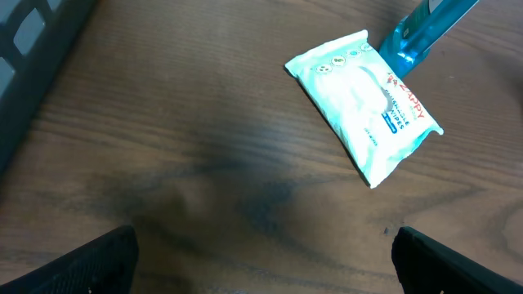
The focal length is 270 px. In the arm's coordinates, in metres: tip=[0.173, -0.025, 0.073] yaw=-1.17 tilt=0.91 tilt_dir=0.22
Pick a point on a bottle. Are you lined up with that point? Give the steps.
Bottle: at (436, 15)
Going straight down, the gripper lands at: (231, 253)
Error right in the image ≈ 0.146 m
Error up in the image ≈ 0.179 m
Image right, in the arm's axes = (cos(yaw), sin(yaw)) = (cos(-1.17), sin(-1.17)) = (0.390, -0.921)
Image up, in the arm's axes = (-sin(yaw), cos(yaw)) = (0.921, 0.390)
Move = error right * image right + error up * image up = 0.146 * (0.390, -0.921) + 0.179 * (0.921, 0.390) = (0.222, -0.065) m
Target = tip + move = (0.173, -0.025) + (0.222, -0.065) = (0.395, -0.090) m
Length of the move = sqrt(0.222^2 + (-0.065)^2) = 0.231 m
Lined up (within 0.02 m)? 0.231 >= 0.02, so no
